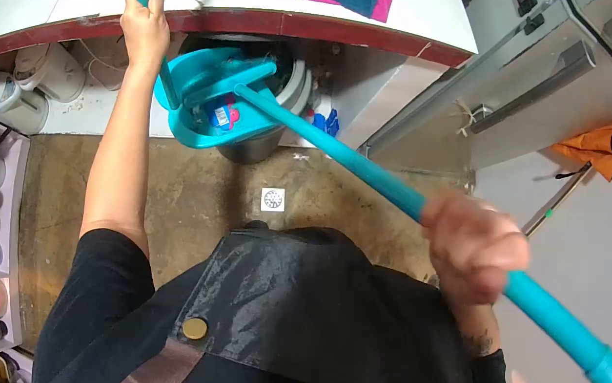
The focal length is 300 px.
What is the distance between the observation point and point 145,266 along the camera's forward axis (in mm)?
252

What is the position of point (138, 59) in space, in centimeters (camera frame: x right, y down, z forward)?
(-19.2, -15.5, 28.8)

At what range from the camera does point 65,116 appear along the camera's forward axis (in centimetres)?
107.5

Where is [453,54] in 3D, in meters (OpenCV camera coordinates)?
(0.310, -0.272, 0.520)

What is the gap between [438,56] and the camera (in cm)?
53.5

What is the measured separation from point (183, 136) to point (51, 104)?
1194 millimetres

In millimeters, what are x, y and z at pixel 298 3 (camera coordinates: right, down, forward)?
(-5, -312, 434)

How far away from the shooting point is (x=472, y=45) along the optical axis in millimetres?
490

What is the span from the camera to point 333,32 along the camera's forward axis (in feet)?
1.602

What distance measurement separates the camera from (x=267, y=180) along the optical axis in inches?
50.84

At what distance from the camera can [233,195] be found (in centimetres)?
125.3

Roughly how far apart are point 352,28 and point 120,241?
0.487 metres

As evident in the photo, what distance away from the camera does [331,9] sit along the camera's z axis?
0.444 meters

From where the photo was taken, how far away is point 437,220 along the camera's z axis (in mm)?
179
